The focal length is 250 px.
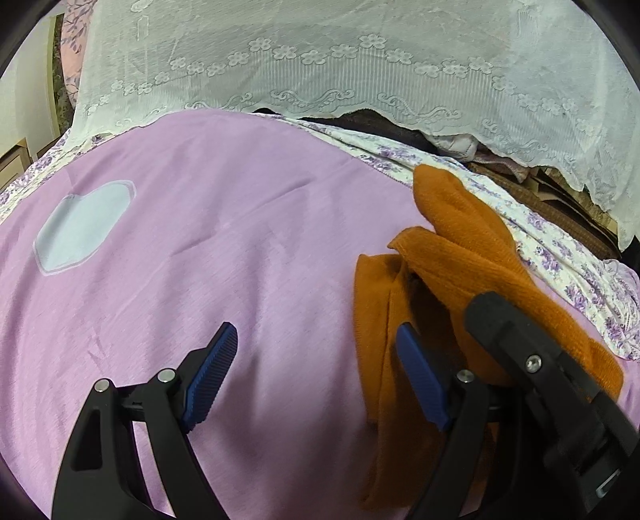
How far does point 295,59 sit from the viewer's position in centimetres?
37.9

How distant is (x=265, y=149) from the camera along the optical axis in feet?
1.030

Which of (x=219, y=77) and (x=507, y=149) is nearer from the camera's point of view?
(x=507, y=149)

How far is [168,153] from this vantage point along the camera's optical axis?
0.304 metres

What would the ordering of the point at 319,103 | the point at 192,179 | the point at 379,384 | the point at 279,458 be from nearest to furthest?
the point at 279,458, the point at 379,384, the point at 192,179, the point at 319,103

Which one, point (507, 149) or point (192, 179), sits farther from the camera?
point (507, 149)

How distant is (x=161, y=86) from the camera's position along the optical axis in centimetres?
41.3

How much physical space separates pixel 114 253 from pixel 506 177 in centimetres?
69.9

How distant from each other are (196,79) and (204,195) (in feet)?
1.467

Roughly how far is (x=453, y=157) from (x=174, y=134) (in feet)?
1.856

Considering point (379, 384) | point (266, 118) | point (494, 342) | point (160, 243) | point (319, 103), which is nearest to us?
point (494, 342)

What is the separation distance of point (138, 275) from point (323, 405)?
6.53 inches

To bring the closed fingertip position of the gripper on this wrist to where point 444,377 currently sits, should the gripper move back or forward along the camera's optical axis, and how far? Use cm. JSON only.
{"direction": "back", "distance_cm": 5.9}

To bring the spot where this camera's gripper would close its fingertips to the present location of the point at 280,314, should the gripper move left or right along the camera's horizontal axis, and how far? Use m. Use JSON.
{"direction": "left", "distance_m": 0.025}

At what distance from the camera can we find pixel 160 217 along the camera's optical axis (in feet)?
0.670

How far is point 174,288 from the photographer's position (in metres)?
0.156

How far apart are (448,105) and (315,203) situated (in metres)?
0.383

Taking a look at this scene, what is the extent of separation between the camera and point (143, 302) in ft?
0.469

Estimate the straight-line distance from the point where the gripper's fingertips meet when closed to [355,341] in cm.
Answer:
4.4

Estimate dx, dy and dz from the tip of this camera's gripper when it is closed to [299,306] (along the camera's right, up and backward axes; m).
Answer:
(-0.013, 0.003, -0.045)

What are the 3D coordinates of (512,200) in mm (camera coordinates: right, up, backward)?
(346, 110, -322)

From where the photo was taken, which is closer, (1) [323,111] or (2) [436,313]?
(2) [436,313]

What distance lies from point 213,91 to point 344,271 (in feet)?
1.811

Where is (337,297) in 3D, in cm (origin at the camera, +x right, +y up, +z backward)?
(1.6, -2.6, -18.5)

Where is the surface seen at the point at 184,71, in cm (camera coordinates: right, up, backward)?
(-32.4, 46.7, -39.5)

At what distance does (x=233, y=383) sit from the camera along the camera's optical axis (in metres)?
0.129

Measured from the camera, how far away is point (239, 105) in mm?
474
